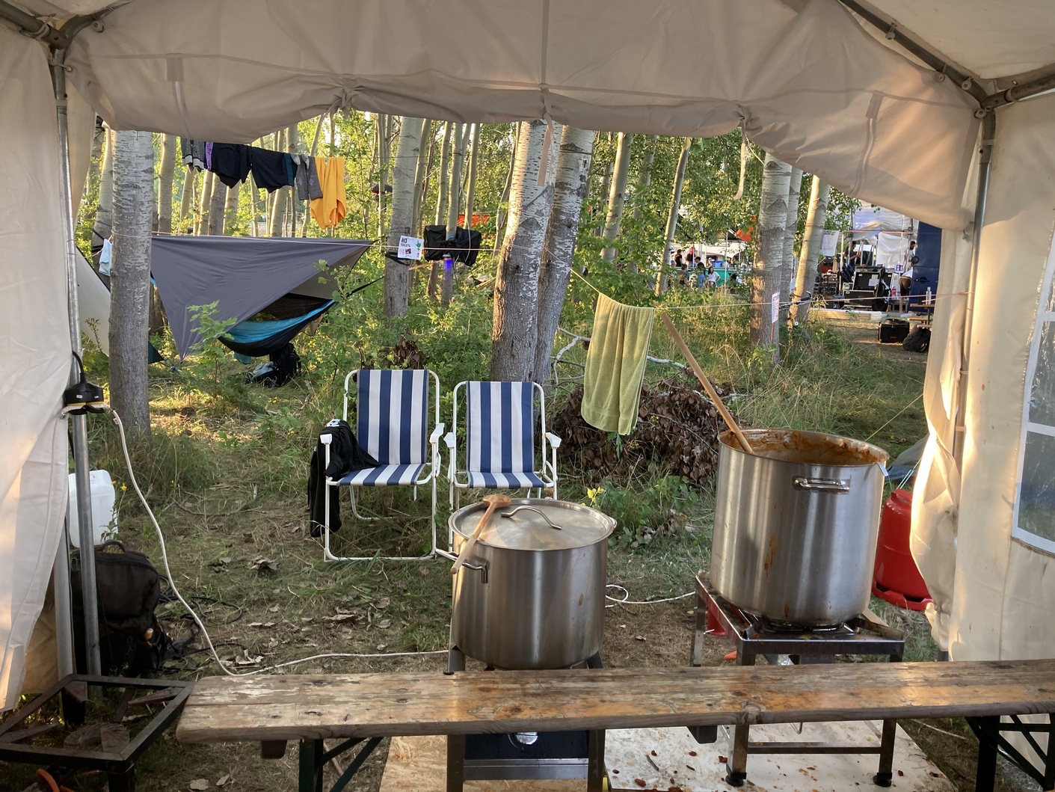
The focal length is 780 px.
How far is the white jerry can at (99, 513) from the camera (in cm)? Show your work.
Edge pixels: (91, 470), (96, 544)
Real span ≈ 36.3 cm
Span in the image = √((96 - 91)² + (544 - 470)²) = 74 px
Distance from the camera = focal length · real span / span in the image = 780 · 36.3 / 74 = 382.6 cm
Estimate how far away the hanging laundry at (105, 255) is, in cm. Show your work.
Edge pixels: (107, 239), (104, 274)
Real span ≈ 37.1 cm
Span in the image = √((107 - 104)² + (274 - 239)²) = 35 px
Distance from the camera = focal length · real span / span in the image = 780 · 37.1 / 35 = 826.8 cm
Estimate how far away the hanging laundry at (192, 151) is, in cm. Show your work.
Edge pixels: (199, 140), (199, 169)
Real span ≈ 29.5 cm
Span in the image = 169 - 140 = 29 px
Distance from the camera = focal length · real span / span in the image = 780 · 29.5 / 29 = 793.4 cm
